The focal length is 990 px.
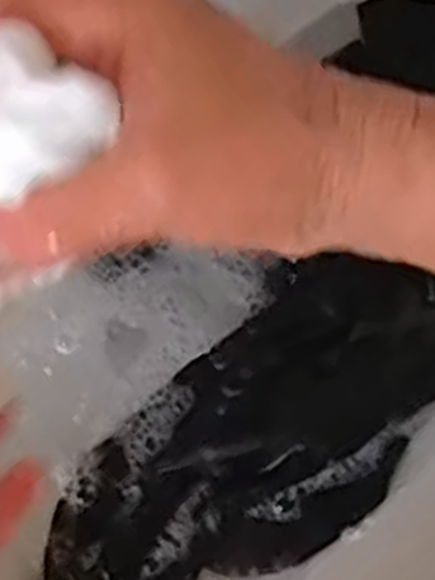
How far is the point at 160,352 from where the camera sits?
1.673 ft

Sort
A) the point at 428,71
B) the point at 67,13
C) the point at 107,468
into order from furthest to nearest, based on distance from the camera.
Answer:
the point at 428,71
the point at 107,468
the point at 67,13

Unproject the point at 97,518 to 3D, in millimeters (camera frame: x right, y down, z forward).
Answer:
(-58, 107, 480)

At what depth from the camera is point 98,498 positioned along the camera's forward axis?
48.4 centimetres

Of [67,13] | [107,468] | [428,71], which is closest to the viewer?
[67,13]

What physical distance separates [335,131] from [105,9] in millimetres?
63

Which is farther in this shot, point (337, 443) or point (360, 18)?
point (360, 18)

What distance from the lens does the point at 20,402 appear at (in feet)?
1.635

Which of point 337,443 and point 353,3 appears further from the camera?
point 353,3

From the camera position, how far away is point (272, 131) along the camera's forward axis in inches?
9.26

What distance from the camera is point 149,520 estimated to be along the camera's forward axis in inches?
18.87

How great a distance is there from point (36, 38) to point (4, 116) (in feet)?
0.078

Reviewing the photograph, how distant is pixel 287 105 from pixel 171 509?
288 millimetres

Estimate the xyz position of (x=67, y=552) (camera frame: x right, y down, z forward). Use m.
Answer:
(-0.071, 0.122, 0.473)

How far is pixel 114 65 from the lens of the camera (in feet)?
0.778

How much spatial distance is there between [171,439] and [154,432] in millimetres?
12

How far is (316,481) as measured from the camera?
0.489 meters

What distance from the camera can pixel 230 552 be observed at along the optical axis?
1.571 feet

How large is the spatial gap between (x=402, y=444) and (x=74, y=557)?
0.547 feet

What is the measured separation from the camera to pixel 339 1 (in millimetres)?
586

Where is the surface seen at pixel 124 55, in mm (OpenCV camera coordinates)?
(-22, -57, 236)

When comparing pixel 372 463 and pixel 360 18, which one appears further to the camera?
pixel 360 18
